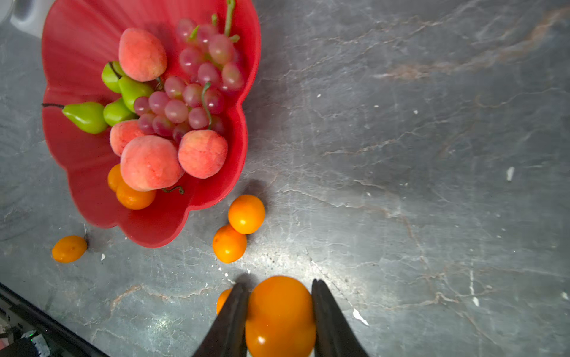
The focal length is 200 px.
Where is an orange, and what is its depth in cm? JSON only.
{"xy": [246, 213], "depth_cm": 17.0}
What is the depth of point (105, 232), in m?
0.270
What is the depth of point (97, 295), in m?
0.285
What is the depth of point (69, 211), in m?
0.293
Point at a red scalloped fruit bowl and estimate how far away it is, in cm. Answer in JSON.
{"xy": [86, 25], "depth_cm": 20.4}
